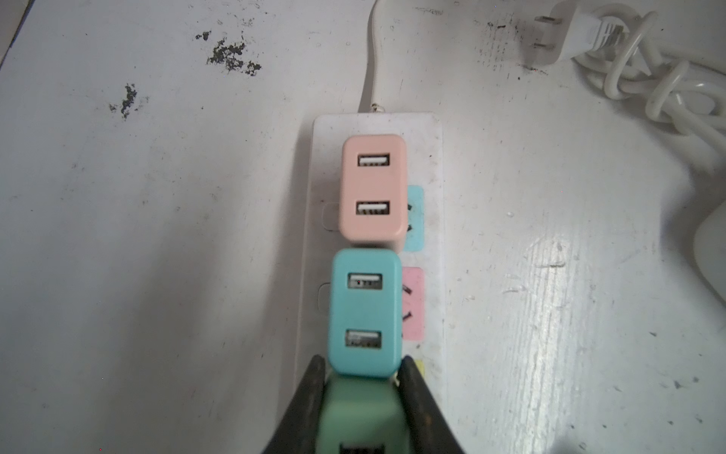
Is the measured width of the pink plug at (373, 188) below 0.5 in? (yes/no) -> no
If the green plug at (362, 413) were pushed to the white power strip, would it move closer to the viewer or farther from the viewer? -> farther
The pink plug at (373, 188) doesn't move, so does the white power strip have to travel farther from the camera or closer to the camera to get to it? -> closer
